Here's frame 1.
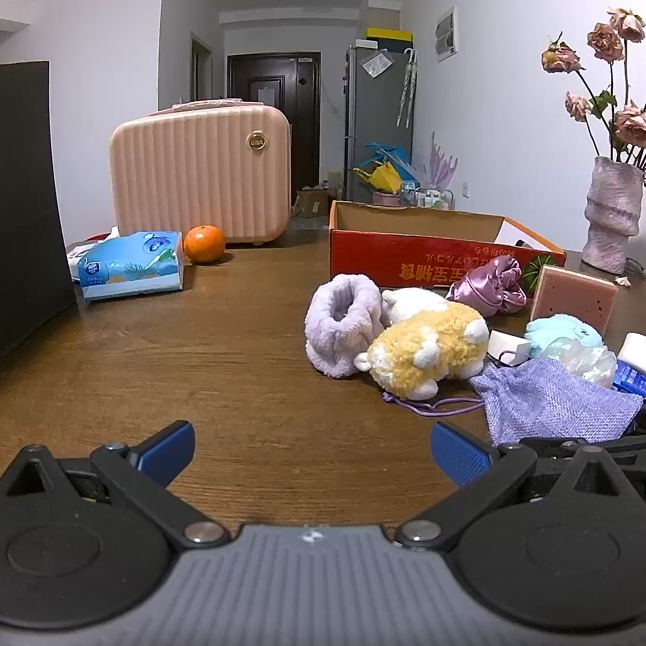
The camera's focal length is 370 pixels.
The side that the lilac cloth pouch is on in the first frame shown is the right.
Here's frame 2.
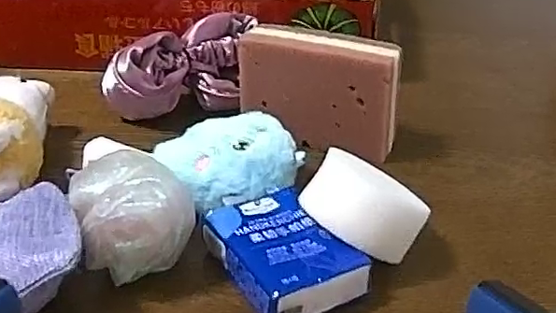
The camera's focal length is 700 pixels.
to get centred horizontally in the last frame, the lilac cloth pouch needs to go right.
